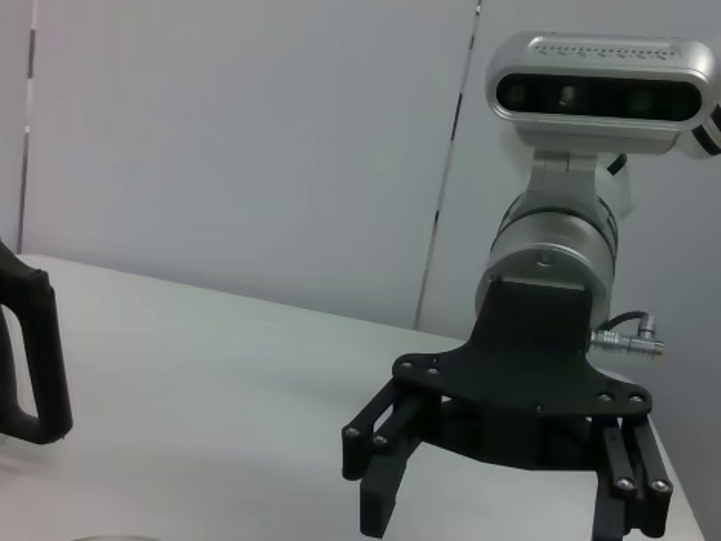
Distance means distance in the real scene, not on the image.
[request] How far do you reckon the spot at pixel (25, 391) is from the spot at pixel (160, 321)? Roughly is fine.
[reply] 23 cm
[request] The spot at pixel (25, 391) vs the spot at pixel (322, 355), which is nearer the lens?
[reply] The spot at pixel (25, 391)
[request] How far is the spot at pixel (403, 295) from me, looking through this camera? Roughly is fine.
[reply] 89 cm
